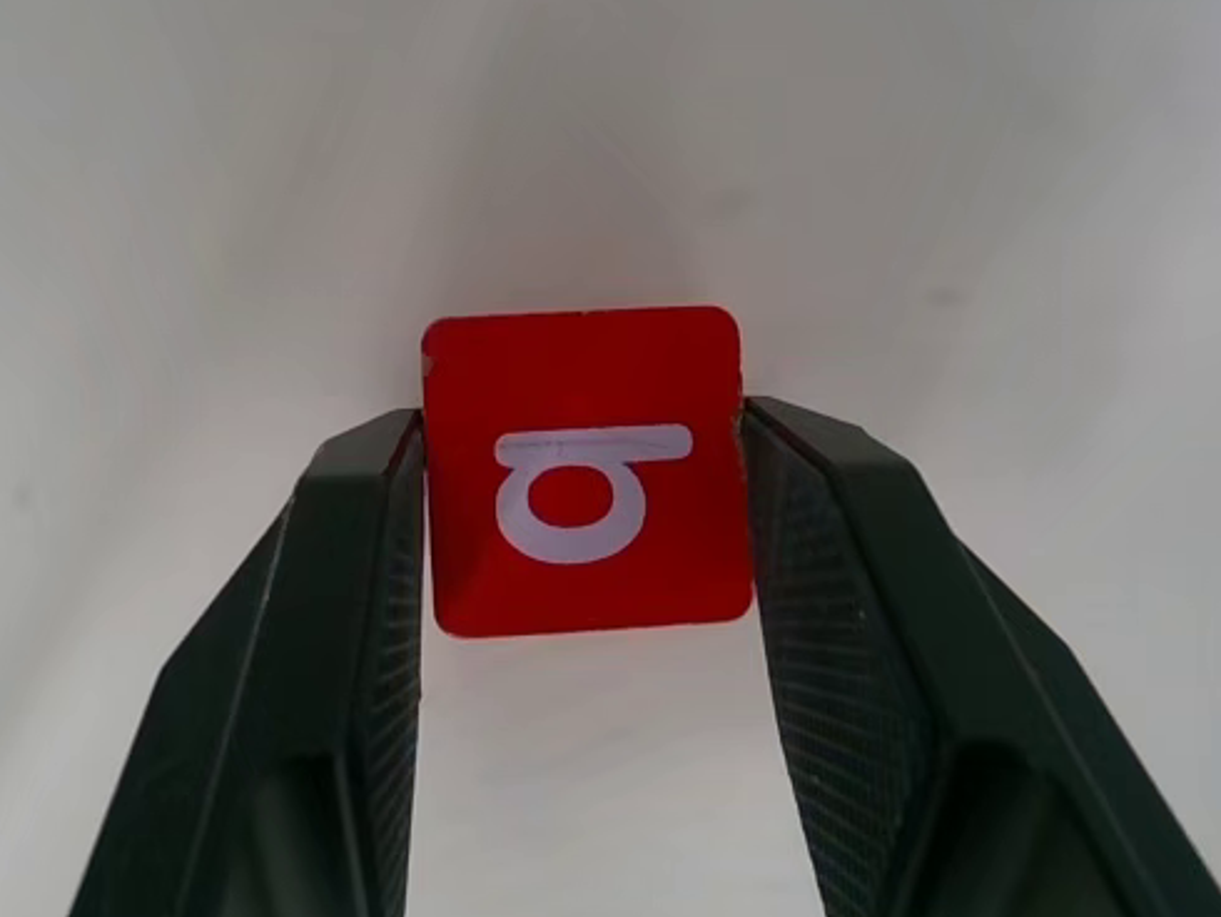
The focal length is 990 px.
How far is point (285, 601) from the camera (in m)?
0.07
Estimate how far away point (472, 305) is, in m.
0.11
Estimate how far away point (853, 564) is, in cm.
6.8
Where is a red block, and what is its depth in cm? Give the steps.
Position in the image: (584, 457)
Endpoints: (579, 314), (595, 628)
Apparent size = sqrt((595 - 579)^2 + (628 - 314)^2) = 314 px
Actual size ≈ 3.1 cm
Depth = focal length * actual size / apparent size = 990 * 3.1 / 314 = 9.8 cm
